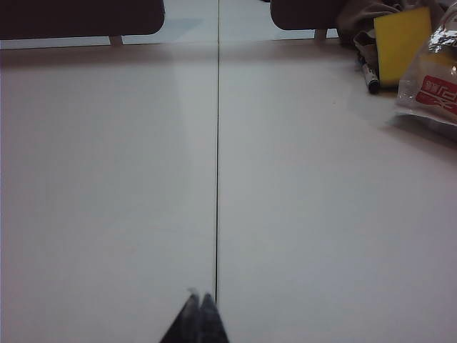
closer object to fingertips the marker located at column 370, row 78 vs the plastic packet located at column 432, row 81	the plastic packet
